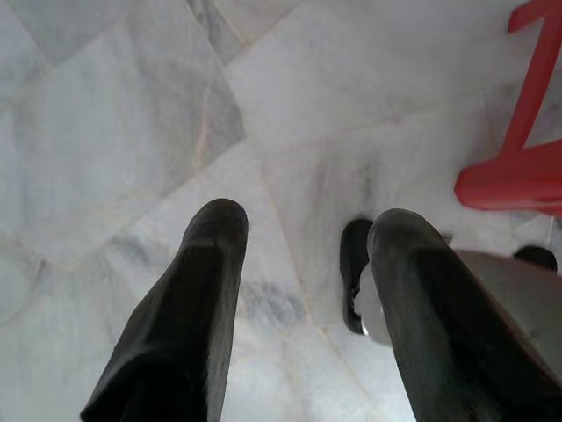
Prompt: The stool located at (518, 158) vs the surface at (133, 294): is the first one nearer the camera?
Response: Yes

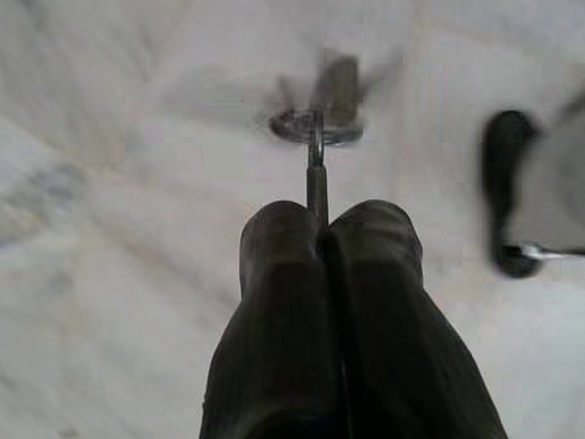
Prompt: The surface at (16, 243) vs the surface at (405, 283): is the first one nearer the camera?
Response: No

